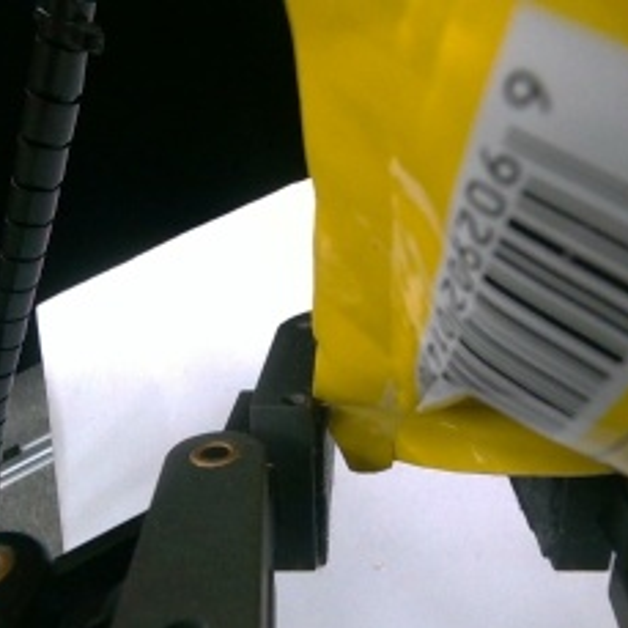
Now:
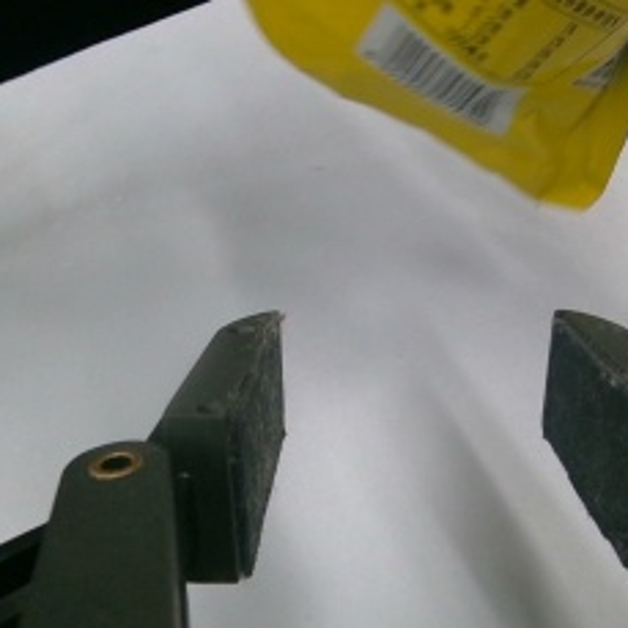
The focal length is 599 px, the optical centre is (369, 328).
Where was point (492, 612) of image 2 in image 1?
out of view
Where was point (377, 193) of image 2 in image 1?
hidden
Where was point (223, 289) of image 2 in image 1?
hidden
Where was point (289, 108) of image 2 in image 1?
hidden
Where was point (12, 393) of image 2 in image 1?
hidden
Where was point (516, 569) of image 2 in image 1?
out of view
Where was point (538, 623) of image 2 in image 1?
out of view
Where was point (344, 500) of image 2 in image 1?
out of view
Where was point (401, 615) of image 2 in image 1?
out of view
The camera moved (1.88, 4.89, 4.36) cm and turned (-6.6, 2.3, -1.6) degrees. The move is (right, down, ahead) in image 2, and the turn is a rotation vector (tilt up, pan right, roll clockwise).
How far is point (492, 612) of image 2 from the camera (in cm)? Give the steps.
Same point in image 1: out of view, so can't triangulate
Estimated depth ≈ 12.5 cm
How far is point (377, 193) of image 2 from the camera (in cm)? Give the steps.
Same point in image 1: hidden, so can't triangulate
Estimated depth ≈ 21.2 cm
